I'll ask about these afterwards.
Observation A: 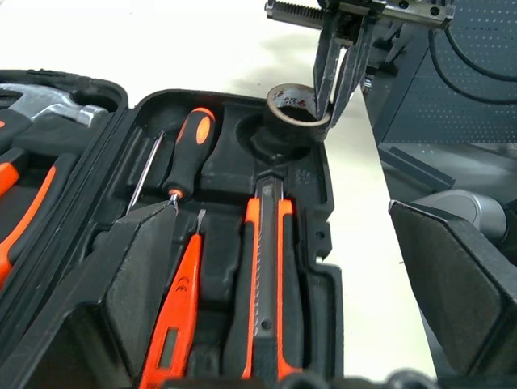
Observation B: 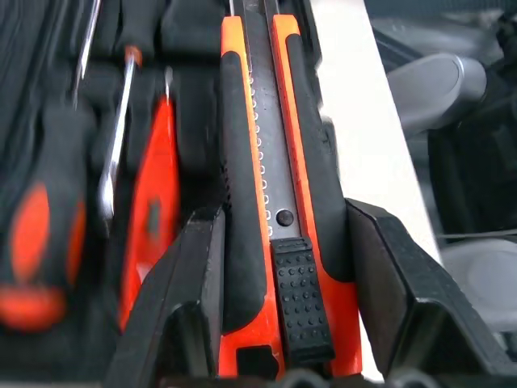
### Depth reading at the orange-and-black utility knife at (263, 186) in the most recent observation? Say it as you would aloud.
ten centimetres

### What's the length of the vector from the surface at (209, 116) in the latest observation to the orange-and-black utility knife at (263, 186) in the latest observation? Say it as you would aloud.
six centimetres

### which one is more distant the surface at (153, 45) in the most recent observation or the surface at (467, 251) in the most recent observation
the surface at (467, 251) in the most recent observation

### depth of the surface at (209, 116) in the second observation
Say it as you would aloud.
fifteen centimetres

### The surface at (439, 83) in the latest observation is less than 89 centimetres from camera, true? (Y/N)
Y

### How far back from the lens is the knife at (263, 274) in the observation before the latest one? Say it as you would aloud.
seventeen centimetres

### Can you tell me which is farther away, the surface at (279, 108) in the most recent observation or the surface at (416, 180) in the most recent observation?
the surface at (416, 180) in the most recent observation

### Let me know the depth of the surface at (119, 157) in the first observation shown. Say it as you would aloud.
twenty centimetres

